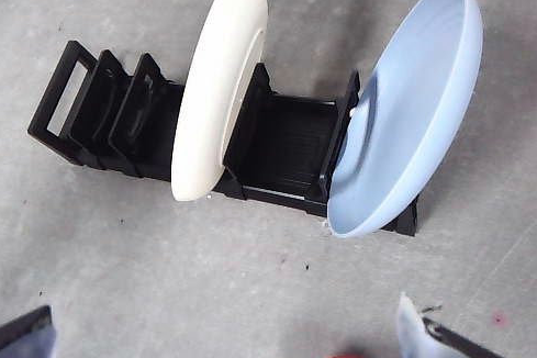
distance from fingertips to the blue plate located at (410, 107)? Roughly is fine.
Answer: The gap between the jaw tips and the blue plate located at (410, 107) is about 32 cm.
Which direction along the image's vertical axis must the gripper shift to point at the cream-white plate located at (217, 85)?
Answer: For the fingers to point right at the cream-white plate located at (217, 85), the wrist-cam view says move up.
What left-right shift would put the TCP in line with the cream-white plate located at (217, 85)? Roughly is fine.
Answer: Taken left-right from the claw, the cream-white plate located at (217, 85) is located 1 cm left.
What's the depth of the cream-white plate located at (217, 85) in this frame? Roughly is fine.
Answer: The z-distance from the camera to the cream-white plate located at (217, 85) is 34 cm.
